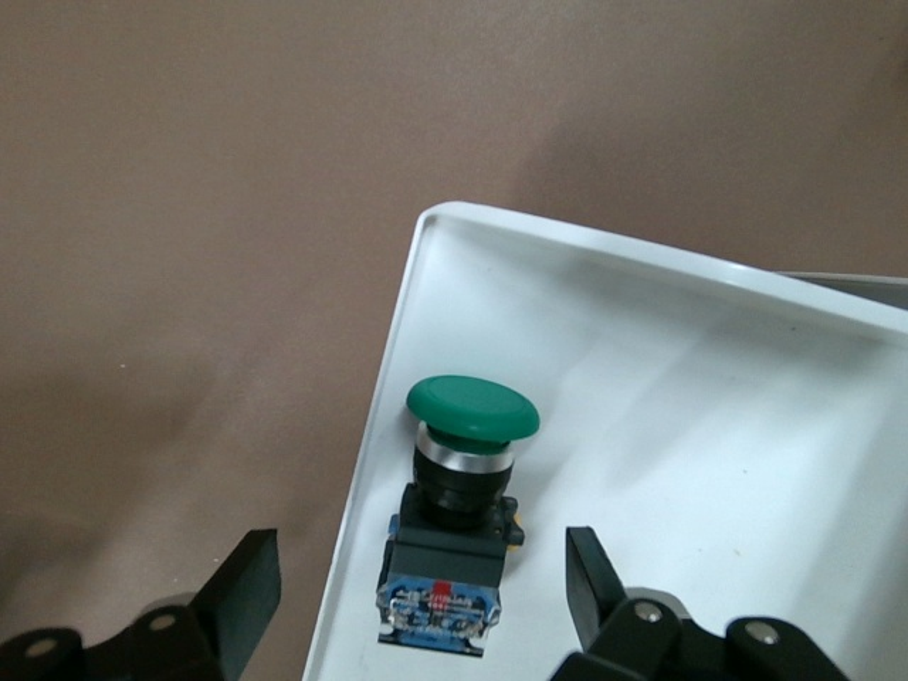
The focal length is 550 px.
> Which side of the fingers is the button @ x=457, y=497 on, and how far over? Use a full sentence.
Seen from the wrist camera, the button @ x=457, y=497 is offset from the fingertips by 0.011 metres right.
